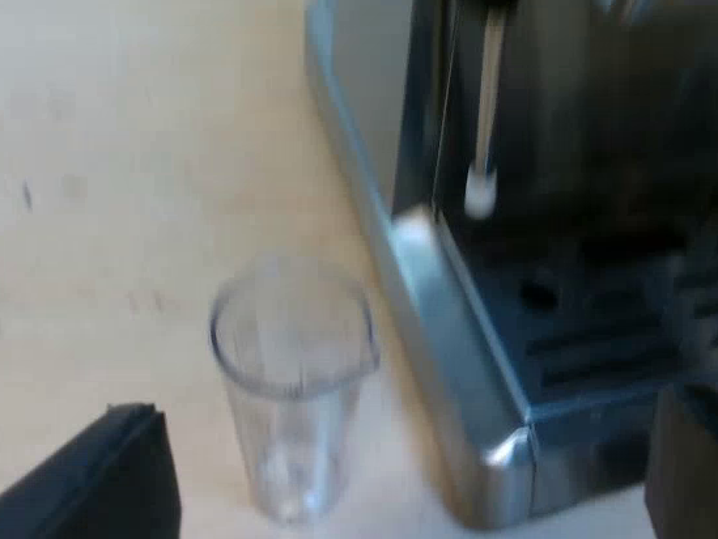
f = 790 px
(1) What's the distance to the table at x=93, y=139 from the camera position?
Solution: 46.4cm.
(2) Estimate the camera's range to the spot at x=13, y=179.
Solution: 44.2cm.
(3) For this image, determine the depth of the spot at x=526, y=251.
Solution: 35.5cm.
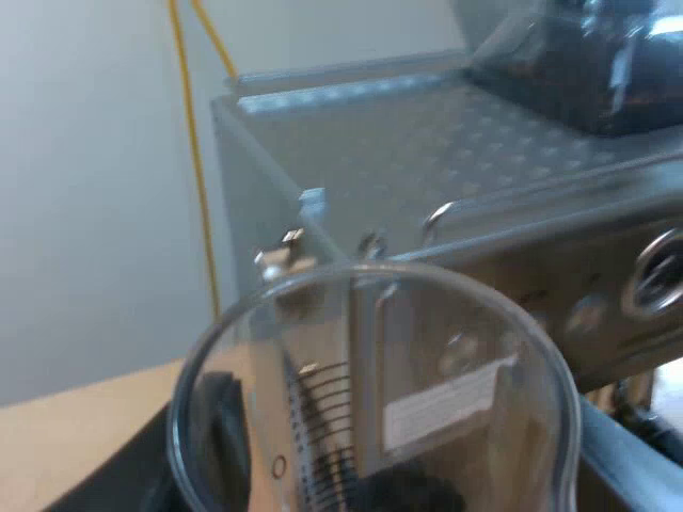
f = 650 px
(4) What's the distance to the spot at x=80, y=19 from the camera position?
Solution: 91.2cm.
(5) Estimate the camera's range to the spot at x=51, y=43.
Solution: 90.7cm.
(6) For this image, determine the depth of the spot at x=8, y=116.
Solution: 91.2cm.
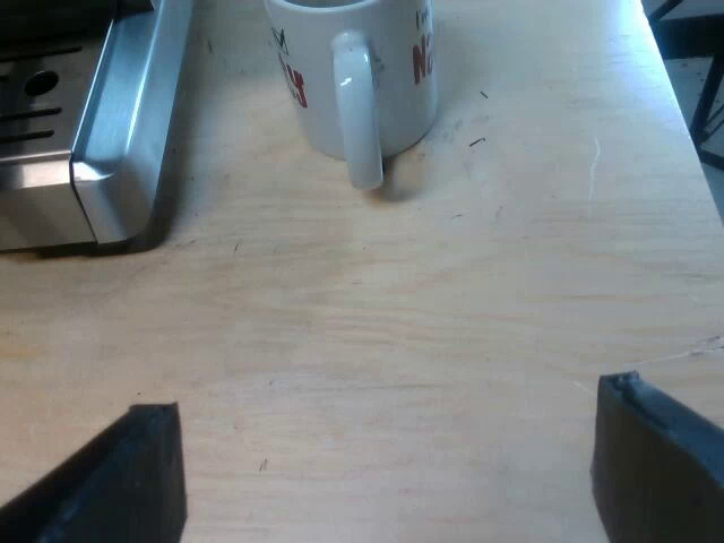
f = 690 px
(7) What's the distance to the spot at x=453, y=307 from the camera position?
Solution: 32.0cm.
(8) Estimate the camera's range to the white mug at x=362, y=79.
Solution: 29.8cm.
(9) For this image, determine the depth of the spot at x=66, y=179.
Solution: 32.1cm.
